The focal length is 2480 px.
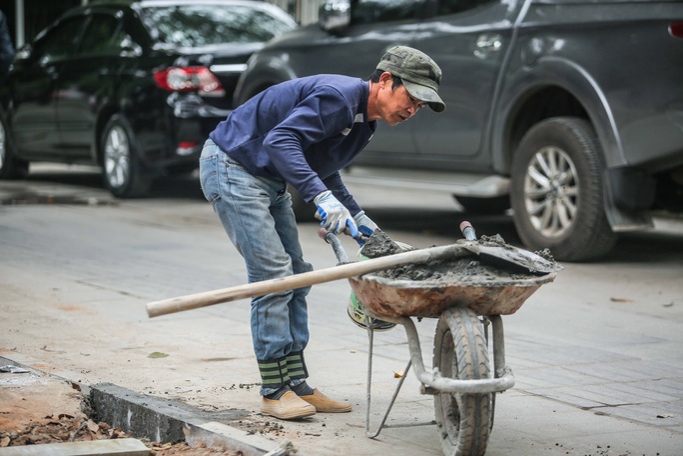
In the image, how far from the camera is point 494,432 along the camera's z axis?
31.6 feet

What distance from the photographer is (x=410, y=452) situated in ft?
29.6

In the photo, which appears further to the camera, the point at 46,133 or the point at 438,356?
the point at 46,133

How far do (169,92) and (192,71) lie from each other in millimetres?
316

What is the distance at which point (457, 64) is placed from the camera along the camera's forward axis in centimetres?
1903

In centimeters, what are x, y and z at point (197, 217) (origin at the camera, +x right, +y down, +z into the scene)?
(-135, -10, 2325)

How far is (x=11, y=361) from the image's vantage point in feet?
37.3

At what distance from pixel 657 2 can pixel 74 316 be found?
4766 millimetres

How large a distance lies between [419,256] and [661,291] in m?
7.73

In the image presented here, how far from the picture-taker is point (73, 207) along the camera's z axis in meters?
24.2

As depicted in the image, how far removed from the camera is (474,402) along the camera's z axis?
8.44 meters

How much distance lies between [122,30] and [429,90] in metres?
16.8

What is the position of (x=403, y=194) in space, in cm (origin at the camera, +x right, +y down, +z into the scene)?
(71, -38, 2833)

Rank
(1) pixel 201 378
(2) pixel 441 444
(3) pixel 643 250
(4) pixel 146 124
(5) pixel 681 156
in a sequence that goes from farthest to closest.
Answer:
1. (4) pixel 146 124
2. (3) pixel 643 250
3. (5) pixel 681 156
4. (1) pixel 201 378
5. (2) pixel 441 444

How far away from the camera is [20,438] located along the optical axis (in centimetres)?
917

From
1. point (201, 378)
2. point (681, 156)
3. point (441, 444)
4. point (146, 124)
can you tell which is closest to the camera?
point (441, 444)

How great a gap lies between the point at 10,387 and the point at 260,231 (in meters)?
1.39

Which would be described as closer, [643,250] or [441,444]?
[441,444]

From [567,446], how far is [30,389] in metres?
2.49

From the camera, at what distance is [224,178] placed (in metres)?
10.0

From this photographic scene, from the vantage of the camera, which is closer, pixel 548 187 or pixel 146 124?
pixel 548 187

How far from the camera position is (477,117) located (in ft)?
62.0

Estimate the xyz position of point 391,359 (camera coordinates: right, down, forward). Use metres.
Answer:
(0.25, 0.65, 12.23)
